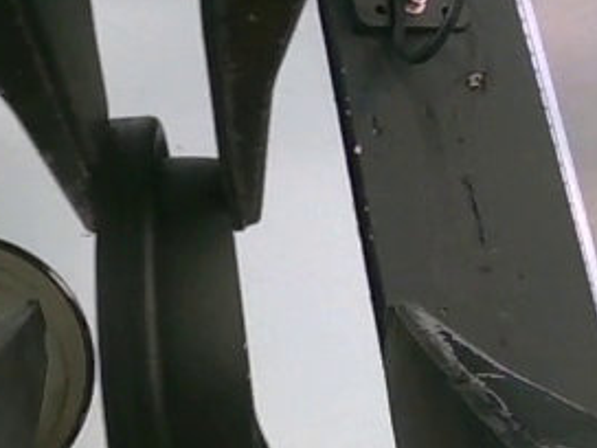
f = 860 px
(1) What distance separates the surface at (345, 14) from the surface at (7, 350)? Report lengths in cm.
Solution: about 38 centimetres
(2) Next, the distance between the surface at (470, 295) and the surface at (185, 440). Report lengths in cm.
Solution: about 32 centimetres
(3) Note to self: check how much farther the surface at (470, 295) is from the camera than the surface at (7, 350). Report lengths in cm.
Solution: about 32 centimetres
